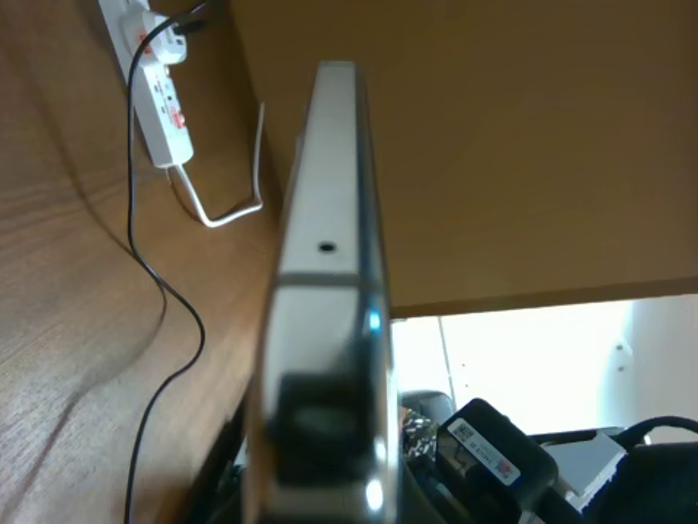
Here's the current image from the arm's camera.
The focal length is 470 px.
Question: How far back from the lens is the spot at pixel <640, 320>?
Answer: 100.4 in

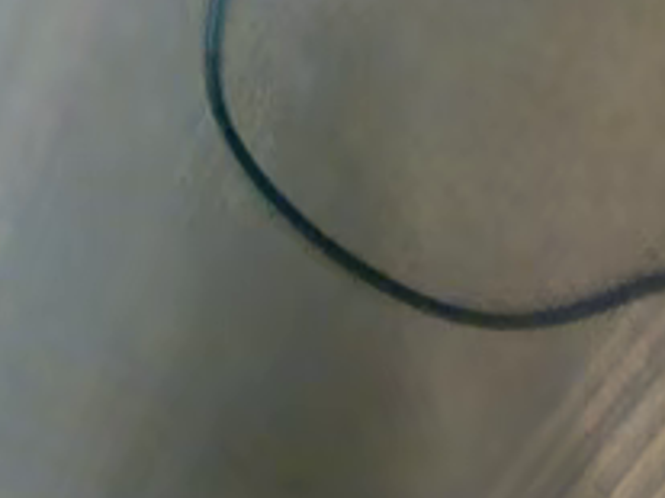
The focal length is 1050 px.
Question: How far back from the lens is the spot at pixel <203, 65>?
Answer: 15.7 in

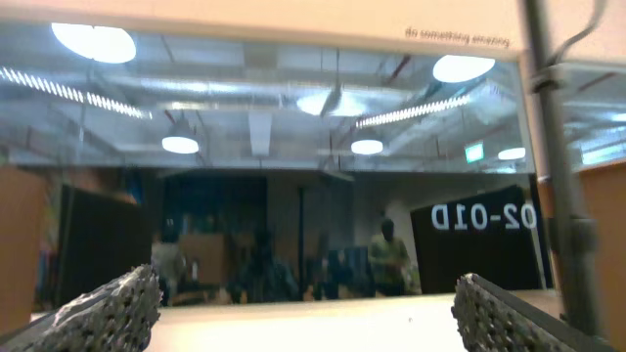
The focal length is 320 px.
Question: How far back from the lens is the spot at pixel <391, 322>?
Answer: 38.9 in

